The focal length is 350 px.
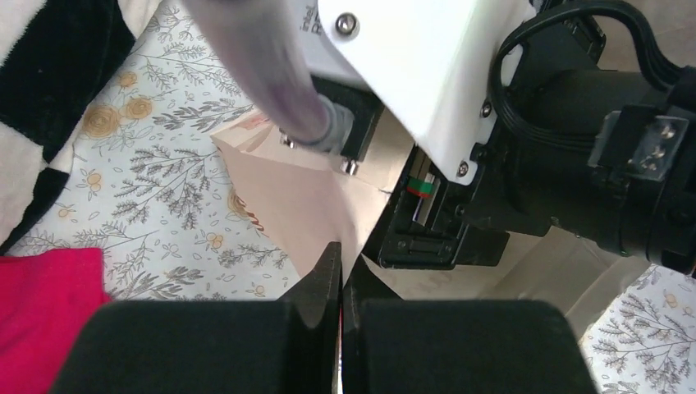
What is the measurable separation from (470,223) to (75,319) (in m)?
0.356

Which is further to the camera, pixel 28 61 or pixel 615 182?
pixel 28 61

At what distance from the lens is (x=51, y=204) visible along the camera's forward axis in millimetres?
344

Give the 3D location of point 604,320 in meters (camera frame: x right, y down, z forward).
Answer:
(0.260, 0.122, 0.356)

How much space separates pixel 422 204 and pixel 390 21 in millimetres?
67

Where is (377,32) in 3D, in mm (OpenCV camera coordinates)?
(6, -38, 79)

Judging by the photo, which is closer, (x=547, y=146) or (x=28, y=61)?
(x=547, y=146)

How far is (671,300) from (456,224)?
0.387m

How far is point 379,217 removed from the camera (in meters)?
0.117

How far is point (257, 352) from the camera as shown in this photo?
0.031 metres

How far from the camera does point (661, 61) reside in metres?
0.100

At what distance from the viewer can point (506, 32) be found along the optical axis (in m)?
0.108

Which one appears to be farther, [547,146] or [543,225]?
[543,225]

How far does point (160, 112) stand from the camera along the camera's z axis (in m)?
0.383

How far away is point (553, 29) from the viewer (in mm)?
118

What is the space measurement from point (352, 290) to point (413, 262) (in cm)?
5.7

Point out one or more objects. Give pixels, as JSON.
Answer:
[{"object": "paper bag", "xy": [286, 197]}]

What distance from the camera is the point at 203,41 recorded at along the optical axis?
41.3 cm
